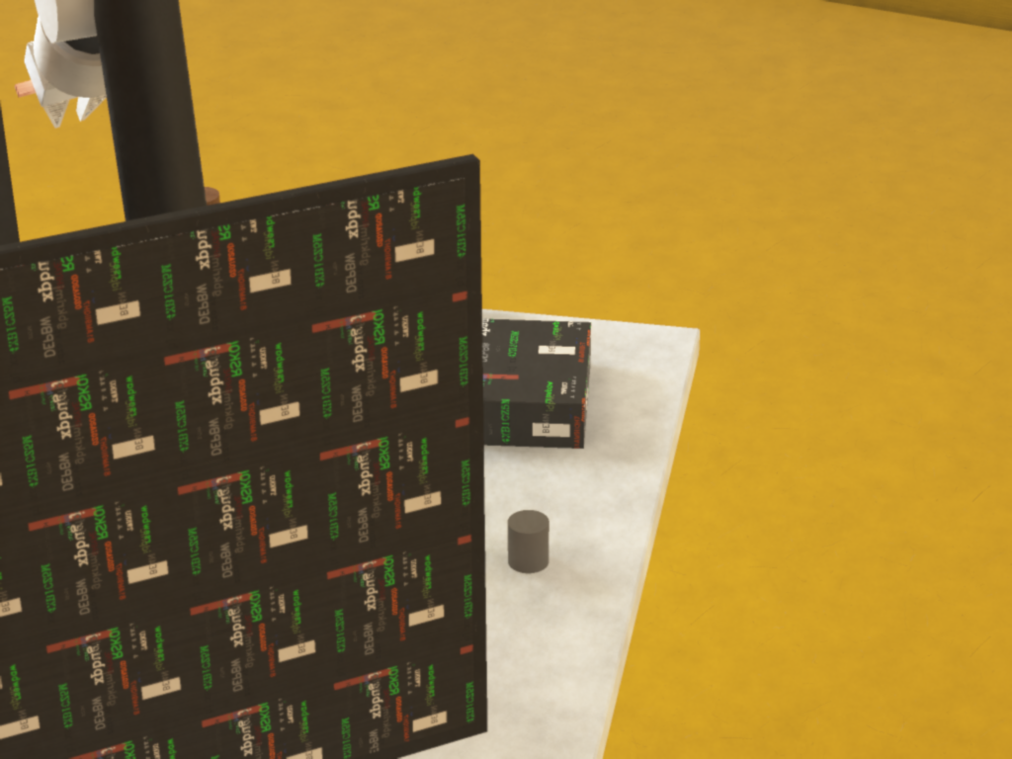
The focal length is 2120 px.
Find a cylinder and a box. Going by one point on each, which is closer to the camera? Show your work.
Cylinder: at (528, 542), depth ≈ 164.4 cm
Box: at (536, 382), depth ≈ 182.0 cm
Compare the depths: 164.4 < 182.0
Closer to the camera: cylinder
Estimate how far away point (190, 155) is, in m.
1.469
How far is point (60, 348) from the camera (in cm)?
104.0
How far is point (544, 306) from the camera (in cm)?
339.8
